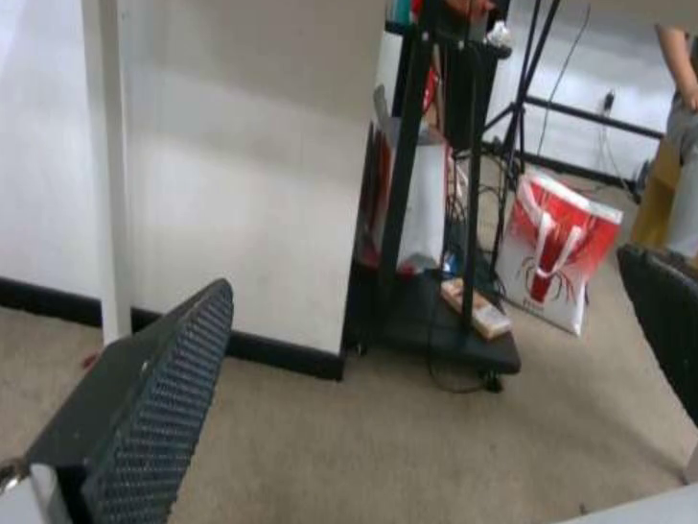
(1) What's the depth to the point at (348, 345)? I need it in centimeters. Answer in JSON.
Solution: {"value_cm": 109.3}
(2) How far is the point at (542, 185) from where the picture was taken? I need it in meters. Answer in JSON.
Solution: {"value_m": 1.316}
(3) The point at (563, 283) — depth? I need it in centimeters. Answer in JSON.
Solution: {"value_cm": 129.5}
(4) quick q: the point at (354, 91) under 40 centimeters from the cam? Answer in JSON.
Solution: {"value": false}
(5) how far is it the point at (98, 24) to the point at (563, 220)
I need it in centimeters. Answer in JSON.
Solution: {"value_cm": 114.2}
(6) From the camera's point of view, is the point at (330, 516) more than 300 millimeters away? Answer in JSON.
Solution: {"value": true}
